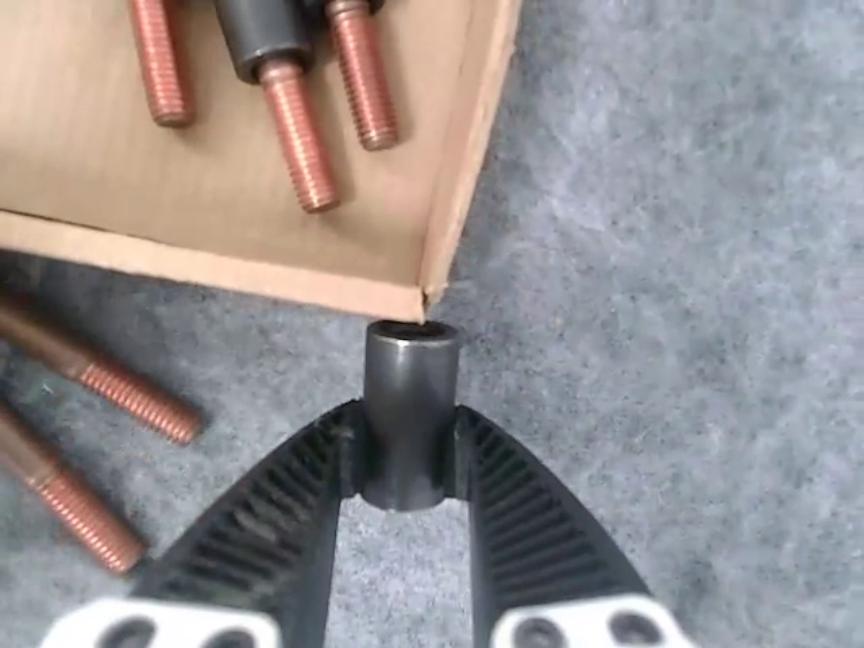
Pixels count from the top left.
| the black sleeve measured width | 1.7 cm. |
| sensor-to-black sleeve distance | 11.6 cm. |
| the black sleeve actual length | 3.7 cm. |
